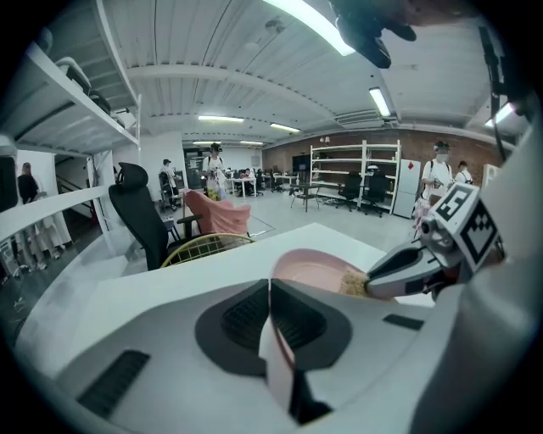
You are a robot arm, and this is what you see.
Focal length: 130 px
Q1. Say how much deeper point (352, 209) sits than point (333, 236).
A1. ~2.99 metres

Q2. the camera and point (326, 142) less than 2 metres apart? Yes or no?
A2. no

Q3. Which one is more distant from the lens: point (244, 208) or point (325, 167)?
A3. point (325, 167)

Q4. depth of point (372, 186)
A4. ~3.04 metres

